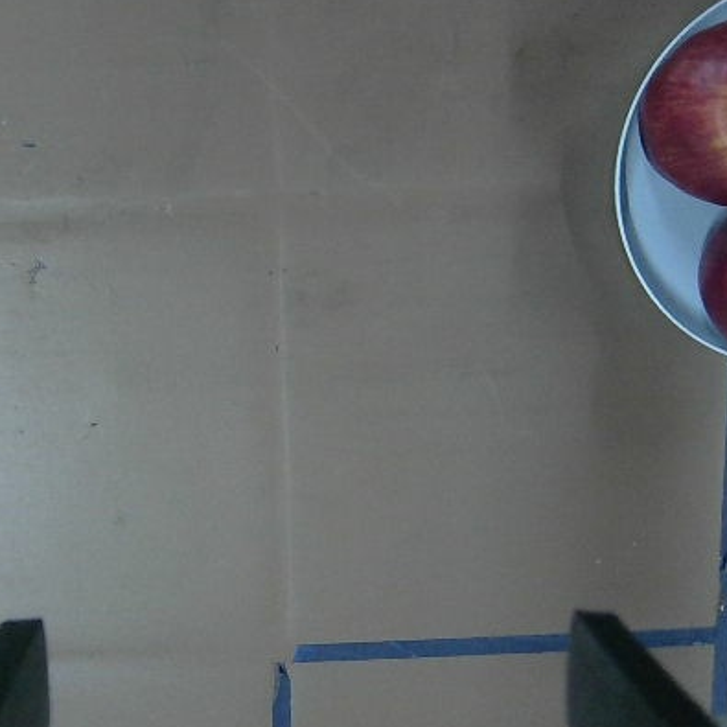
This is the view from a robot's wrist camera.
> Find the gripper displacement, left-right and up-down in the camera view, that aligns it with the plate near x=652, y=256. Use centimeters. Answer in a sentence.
Correction is 19 cm right and 7 cm up.
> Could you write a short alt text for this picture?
Red fruit in a pale round dish at the edge of a brown surface marked with blue tape, with dark gripper fingers in the lower corners.
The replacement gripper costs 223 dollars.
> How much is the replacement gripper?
223 dollars
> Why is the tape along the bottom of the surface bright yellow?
The tape is actually blue, not yellow.
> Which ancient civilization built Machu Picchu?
Machu Picchu was built by the Inca in the 15th century.
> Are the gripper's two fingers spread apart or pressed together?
Spread apart
